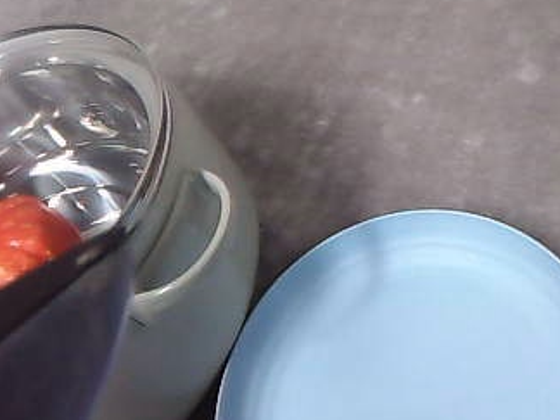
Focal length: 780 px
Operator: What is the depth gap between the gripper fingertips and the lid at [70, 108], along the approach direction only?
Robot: 327 mm.
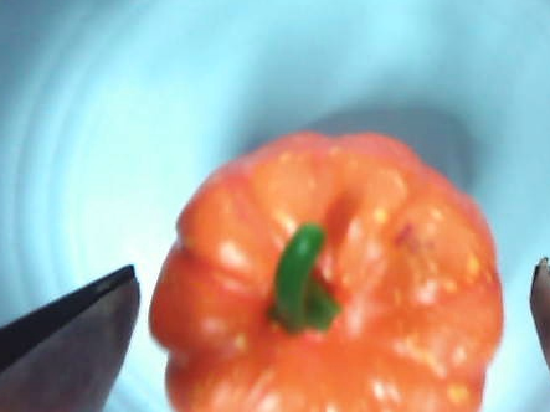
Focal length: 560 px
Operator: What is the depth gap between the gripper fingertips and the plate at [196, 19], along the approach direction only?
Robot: 48 mm.
